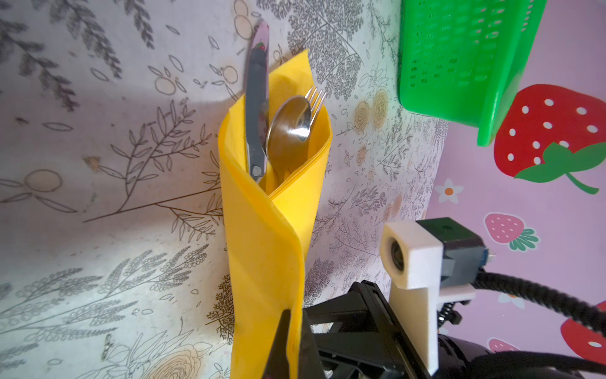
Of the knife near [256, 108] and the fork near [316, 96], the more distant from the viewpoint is the fork.
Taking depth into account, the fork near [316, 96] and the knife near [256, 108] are 5.4 centimeters apart.
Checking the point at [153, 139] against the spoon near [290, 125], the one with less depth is the point at [153, 139].
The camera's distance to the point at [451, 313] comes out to 15.5 centimeters.
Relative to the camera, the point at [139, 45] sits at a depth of 8.6 centimeters.
